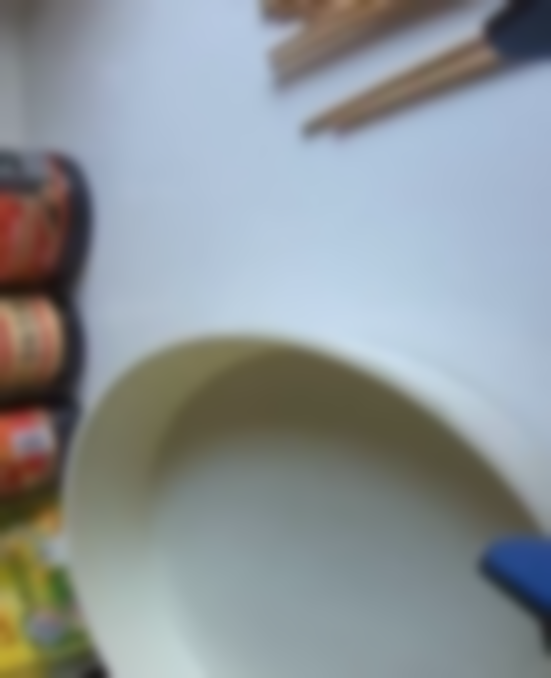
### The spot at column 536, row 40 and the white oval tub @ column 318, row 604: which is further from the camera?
the white oval tub @ column 318, row 604

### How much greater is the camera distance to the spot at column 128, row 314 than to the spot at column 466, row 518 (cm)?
15 centimetres

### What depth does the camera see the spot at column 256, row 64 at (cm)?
31 centimetres

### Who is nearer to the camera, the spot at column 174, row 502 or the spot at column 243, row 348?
the spot at column 243, row 348

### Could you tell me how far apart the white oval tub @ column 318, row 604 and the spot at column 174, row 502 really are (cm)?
11 centimetres

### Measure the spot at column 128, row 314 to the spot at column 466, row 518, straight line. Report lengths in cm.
25 centimetres

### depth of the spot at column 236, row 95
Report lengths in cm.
32 centimetres

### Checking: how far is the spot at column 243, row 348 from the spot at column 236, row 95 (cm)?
15 centimetres

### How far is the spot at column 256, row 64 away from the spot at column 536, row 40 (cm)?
24 centimetres

